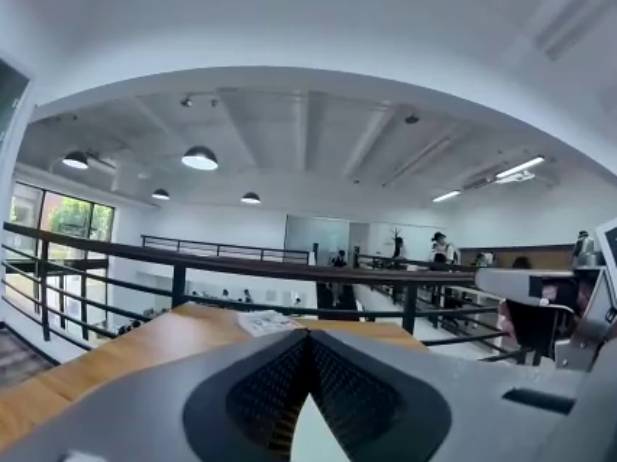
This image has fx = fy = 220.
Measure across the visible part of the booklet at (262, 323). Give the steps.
True size ≈ 21.4 cm
Endpoints: (239, 325), (296, 321)
Size in pixels = sqrt((296 - 239)^2 + (325 - 321)^2) = 57 px
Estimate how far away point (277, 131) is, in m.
4.800
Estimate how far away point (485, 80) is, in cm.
122.8
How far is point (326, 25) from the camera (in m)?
1.228
